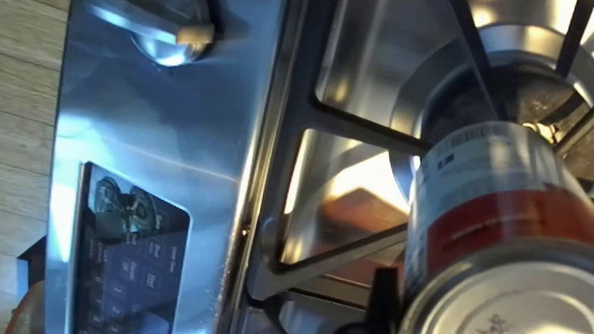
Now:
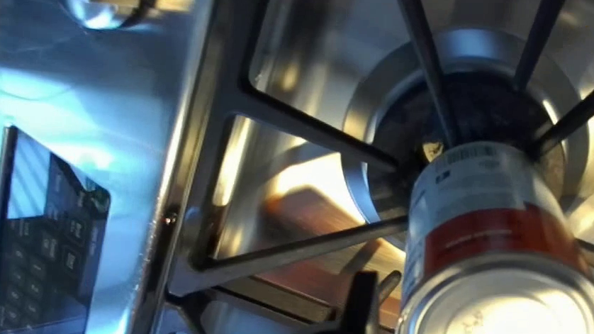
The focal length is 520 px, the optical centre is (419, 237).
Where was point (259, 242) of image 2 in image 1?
[319, 246]
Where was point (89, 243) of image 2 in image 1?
[168, 261]
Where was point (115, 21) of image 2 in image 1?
[191, 57]
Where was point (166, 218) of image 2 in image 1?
[242, 230]
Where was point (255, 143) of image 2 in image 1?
[314, 151]
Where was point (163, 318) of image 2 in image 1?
[247, 321]
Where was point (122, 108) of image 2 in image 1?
[196, 134]
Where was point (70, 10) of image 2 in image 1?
[144, 49]
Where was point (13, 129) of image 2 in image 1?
[88, 164]
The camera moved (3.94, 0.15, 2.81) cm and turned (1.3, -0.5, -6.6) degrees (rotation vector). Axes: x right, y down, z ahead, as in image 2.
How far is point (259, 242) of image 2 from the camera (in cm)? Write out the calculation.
Match in image 1: (319, 246)
Lens distortion: small
Corrected for the turn = (319, 246) rotated by (-1.3, 0.5, 6.6) degrees = (323, 246)
Shift in x = 323 − 259 = 64 px
Pixels from centre = 323 − 419 = -96 px
Depth = (focal length × move right − pixels from centre × move ahead) ÷ shift = (520 × 3.94 − (-96) × 2.81) ÷ 64 = (2048.8 − (-269.76)) ÷ 64 = 2318.56 ÷ 64 = 36.2 cm
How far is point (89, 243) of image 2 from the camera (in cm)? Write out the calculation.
Match in image 1: (168, 261)
Lens distortion: small
Corrected for the turn = (168, 261) rotated by (-1.3, 0.5, 6.6) degrees = (172, 244)
Shift in x = 172 − 89 = 83 px
Pixels from centre = 172 − 419 = -247 px
Depth = (focal length × move right − pixels from centre × move ahead) ÷ shift = (520 × 3.94 − (-247) × 2.81) ÷ 83 = (2048.8 − (-694.07)) ÷ 83 = 2742.87 ÷ 83 = 33.0 cm
